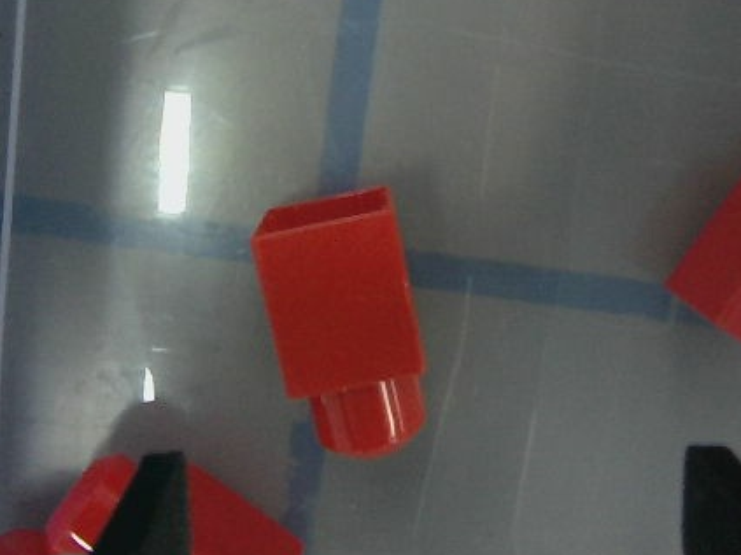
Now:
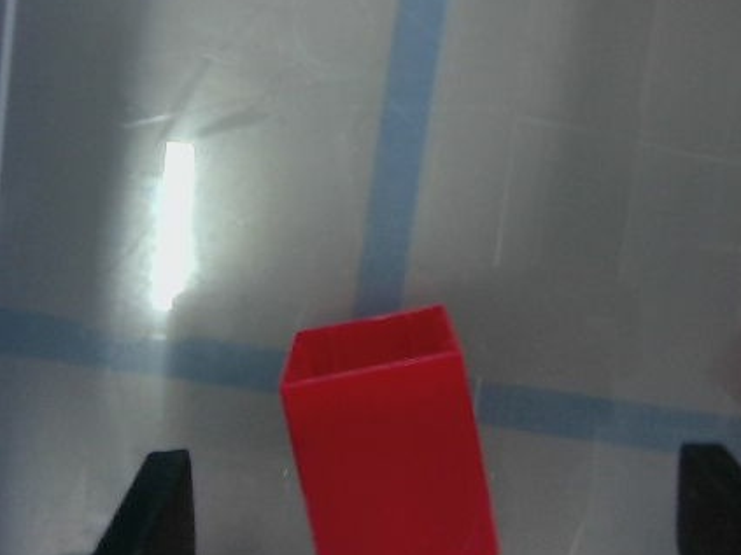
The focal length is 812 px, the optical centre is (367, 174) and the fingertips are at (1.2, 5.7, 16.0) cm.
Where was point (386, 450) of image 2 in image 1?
[333, 287]
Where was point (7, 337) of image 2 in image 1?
[30, 219]
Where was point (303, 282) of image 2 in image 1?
[274, 170]
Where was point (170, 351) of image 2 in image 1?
[165, 228]
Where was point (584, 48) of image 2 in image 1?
out of view
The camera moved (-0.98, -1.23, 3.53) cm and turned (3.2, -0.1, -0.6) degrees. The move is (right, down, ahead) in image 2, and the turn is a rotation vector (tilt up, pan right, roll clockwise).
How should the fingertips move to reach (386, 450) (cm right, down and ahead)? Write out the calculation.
Same point in image 1: (333, 287)
Lens distortion: small
Without the rotation = (333, 287) rotated by (-3.2, 0.1, 0.6) degrees = (333, 333)
Shift in y = 333 - 450 = -117 px
Pixels from centre = 333 - 174 = 159 px
Depth = (focal length * move down - pixels from centre * move ahead) / shift = (812 * (-1.23) - 159 * 3.53) / (-117) = (-998.76 - 561.27) / (-117) = -1560.03 / (-117) = 13.3 cm
Right of the camera = (x - centre x) * depth / focal length = (386 - 367) * 13.3 / 812 = 0.3 cm
Down from the camera = (y - centre y) * depth / focal length = (450 - 174) * 13.3 / 812 = 4.5 cm
Offset = (right, down, depth) - fingertips = (0.3, 4.5, 13.3) - (1.2, 5.7, 16.0) = (-0.9, -1.2, -2.7) cm
If I closed now, would that point be between the fingertips? maybe
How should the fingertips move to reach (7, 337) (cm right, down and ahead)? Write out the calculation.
Same point in image 1: (30, 219)
Lens distortion: small
Without the rotation = (30, 219) rotated by (-3.2, 0.1, 0.6) degrees = (29, 261)
Shift in y = 261 - 337 = -76 px
Pixels from centre = 261 - 174 = 87 px
Depth = (focal length * move down - pixels from centre * move ahead) / shift = (812 * (-1.23) - 87 * 3.53) / (-76) = (-998.76 - 307.11) / (-76) = -1305.87 / (-76) = 17.2 cm
Right of the camera = (x - centre x) * depth / focal length = (7 - 367) * 17.2 / 812 = -7.6 cm
Down from the camera = (y - centre y) * depth / focal length = (337 - 174) * 17.2 / 812 = 3.5 cm
Offset = (right, down, depth) - fingertips = (-7.6, 3.5, 17.2) - (1.2, 5.7, 16.0) = (-8.8, -2.2, 1.2) cm
If I closed now, would that point be between the fingertips? no
